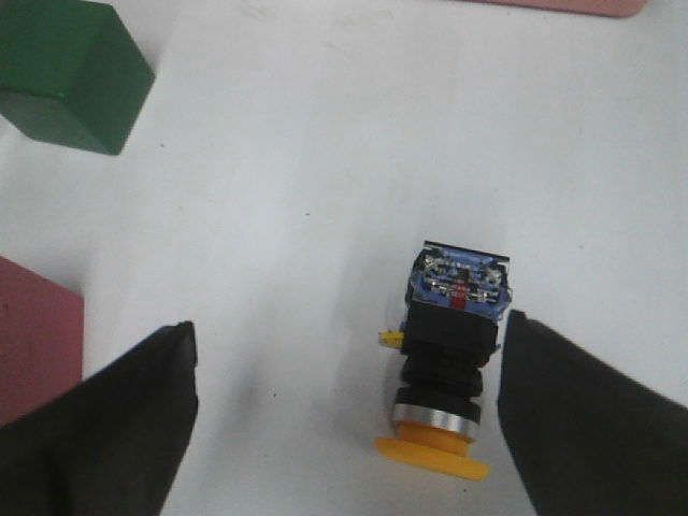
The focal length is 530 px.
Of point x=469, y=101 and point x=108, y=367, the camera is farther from point x=469, y=101.
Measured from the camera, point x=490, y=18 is two hundred seventy millimetres away.
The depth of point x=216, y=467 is two hundred two millimetres.
